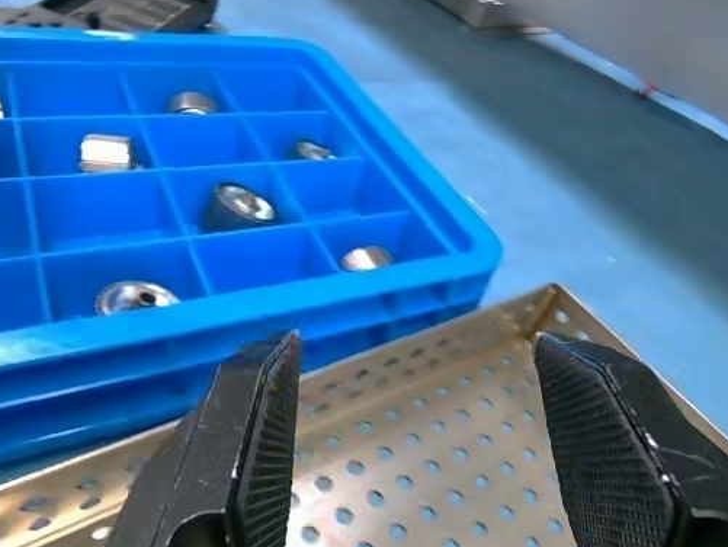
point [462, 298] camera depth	24.9 centimeters
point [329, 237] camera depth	26.7 centimeters
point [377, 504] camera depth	20.7 centimeters
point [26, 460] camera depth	18.6 centimeters
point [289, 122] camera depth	33.4 centimeters
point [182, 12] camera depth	44.5 centimeters
